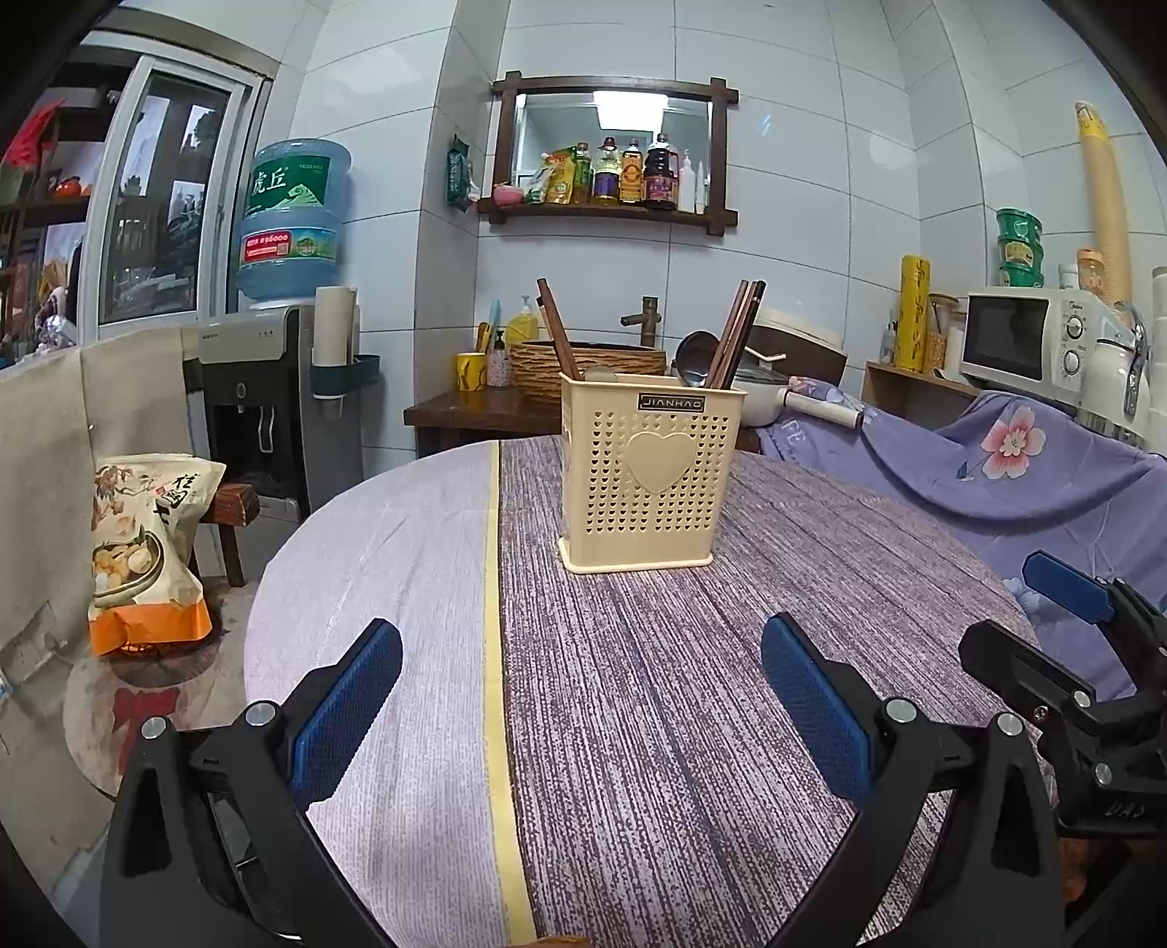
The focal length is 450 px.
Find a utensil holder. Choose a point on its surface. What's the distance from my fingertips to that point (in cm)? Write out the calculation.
Where the fingertips would meet: pixel (582, 607), depth ≈ 13.1 cm
Utensil holder: pixel (648, 475), depth ≈ 34.0 cm
Forward = object depth - fingertip depth = 34.0 - 13.1 = 20.9 cm
Right of the fingertips ≈ 5.0 cm
Down from the fingertips ≈ -4.7 cm
Total distance = √(forward² + right² + down²) = √(20.9² + 5.0² + (-4.7)²) = 22.0 cm
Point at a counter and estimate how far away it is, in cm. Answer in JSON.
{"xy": [656, 729], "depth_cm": 21.3}
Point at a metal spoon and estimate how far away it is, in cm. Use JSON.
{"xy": [696, 358], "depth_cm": 37.4}
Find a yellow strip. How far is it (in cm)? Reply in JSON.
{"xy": [496, 620], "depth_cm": 29.6}
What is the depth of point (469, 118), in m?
0.926
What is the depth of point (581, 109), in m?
1.043
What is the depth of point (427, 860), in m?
0.129
